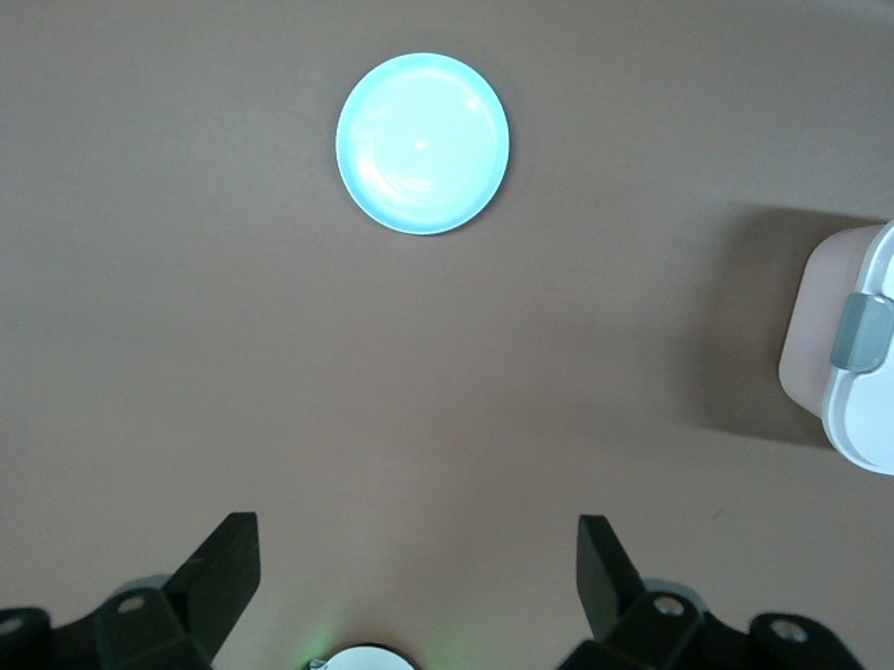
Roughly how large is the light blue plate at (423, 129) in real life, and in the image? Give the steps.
Actual span ≈ 18.5 cm
Opposite edges: (423, 53), (423, 233)
Span in the image = 233 - 53 = 180 px
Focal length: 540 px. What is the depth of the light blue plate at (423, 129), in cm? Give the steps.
Distance from the camera = focal length × actual span / span in the image = 540 × 18.5 / 180 = 55.5 cm
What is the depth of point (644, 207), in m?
0.586
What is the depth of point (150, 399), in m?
0.666
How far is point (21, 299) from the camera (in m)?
0.654
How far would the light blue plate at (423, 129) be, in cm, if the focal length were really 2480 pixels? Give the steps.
Distance from the camera = focal length × actual span / span in the image = 2480 × 18.5 / 180 = 254.9 cm
